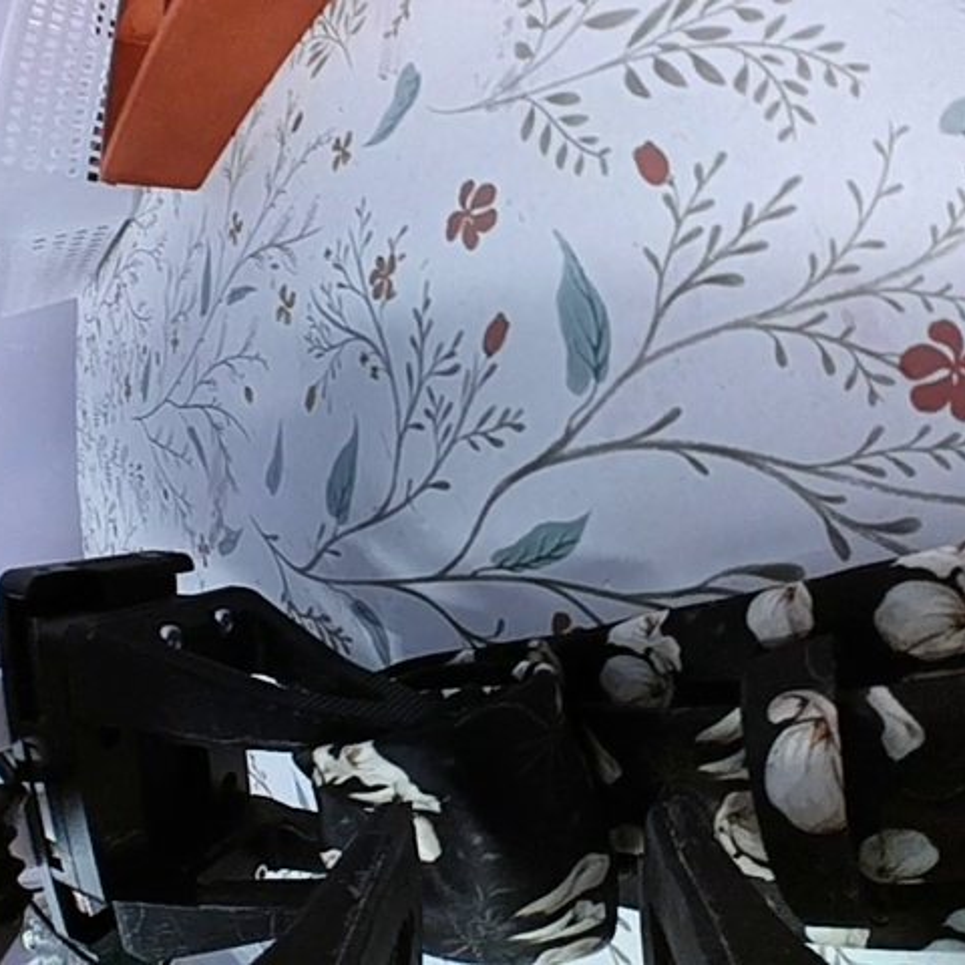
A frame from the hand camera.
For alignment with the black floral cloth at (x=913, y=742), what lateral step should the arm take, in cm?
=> Right 4.9 centimeters
